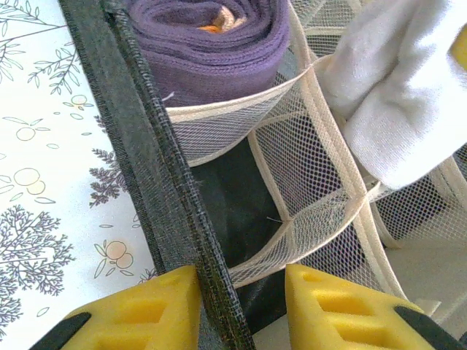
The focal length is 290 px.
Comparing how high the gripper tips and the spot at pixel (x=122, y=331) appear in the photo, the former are higher.
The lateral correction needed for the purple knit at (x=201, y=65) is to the left.
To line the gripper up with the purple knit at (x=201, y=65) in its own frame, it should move 0.6 in to the left and 2.5 in up.
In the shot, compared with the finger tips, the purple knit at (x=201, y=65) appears higher.
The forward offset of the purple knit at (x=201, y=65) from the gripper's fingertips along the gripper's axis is 1.7 in.
